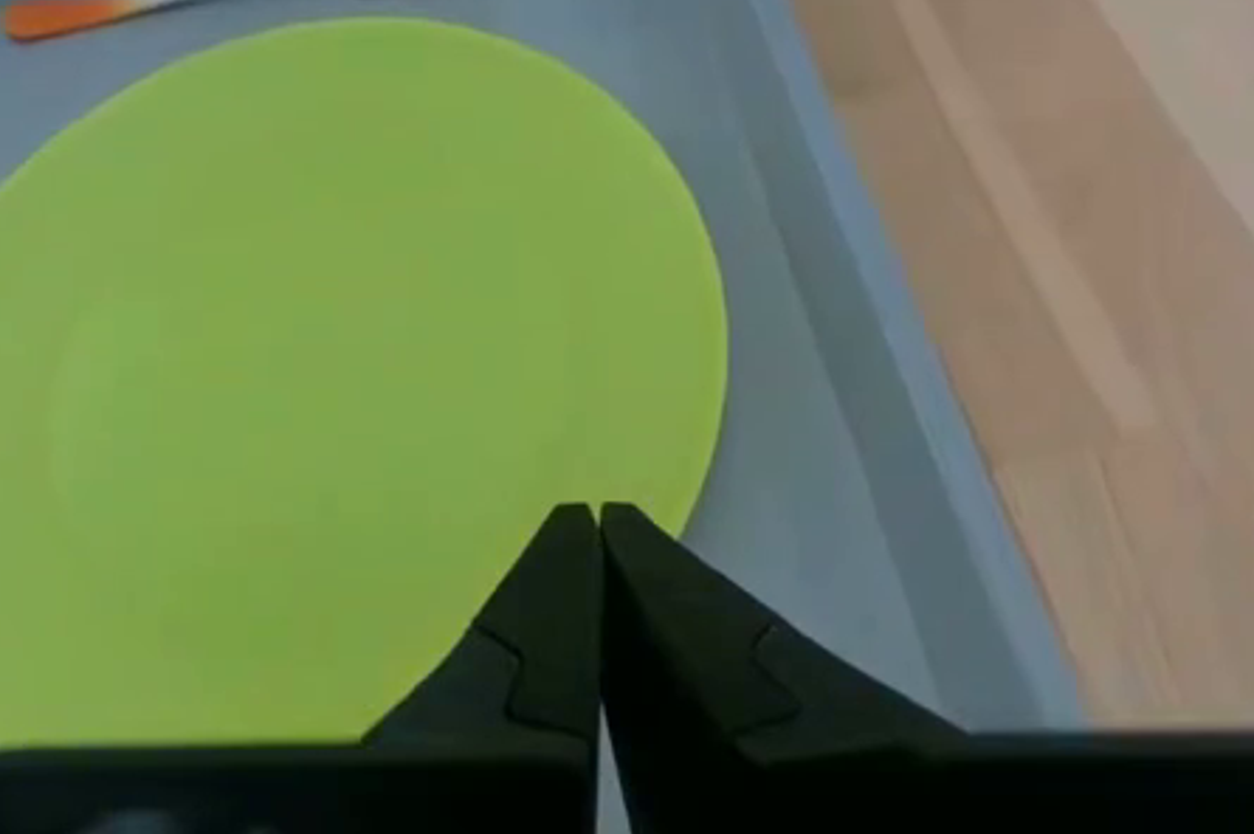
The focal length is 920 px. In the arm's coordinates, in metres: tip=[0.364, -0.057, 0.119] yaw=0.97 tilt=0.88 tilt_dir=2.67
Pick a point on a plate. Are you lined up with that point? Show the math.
Plate: at (294, 342)
Going straight down, the gripper lands at: (640, 726)
Error right in the picture ≈ -0.095 m
Error up in the picture ≈ 0.110 m
Picture right, in the arm's axes = (cos(yaw), sin(yaw)) = (cos(0.97), sin(0.97)) = (0.565, 0.825)
Picture up, in the arm's axes = (-sin(yaw), cos(yaw)) = (-0.825, 0.565)
Move = error right × picture right + error up × picture up = -0.095 × (0.565, 0.825) + 0.110 × (-0.825, 0.565) = (-0.144, -0.016) m
New position = tip + move = (0.364, -0.057) + (-0.144, -0.016) = (0.220, -0.073) m
Length of the move = √((-0.144)² + (-0.016)²) = 0.145 m
Lined up (within 0.02 m)? 0.145 ≥ 0.02, so no
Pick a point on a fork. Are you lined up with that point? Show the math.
Fork: at (150, 1)
Going straight down, the gripper lands at: (640, 726)
Error right in the picture ≈ -0.178 m
Error up in the picture ≈ 0.282 m
Picture right, in the arm's axes = (cos(yaw), sin(yaw)) = (cos(0.97), sin(0.97)) = (0.565, 0.825)
Picture up, in the arm's axes = (-sin(yaw), cos(yaw)) = (-0.825, 0.565)
Move = error right × picture right + error up × picture up = -0.178 × (0.565, 0.825) + 0.282 × (-0.825, 0.565) = (-0.333, 0.012) m
New position = tip + move = (0.364, -0.057) + (-0.333, 0.012) = (0.031, -0.045) m
Length of the move = √((-0.333)² + 0.012²) = 0.333 m
Lined up (within 0.02 m)? 0.333 ≥ 0.02, so no
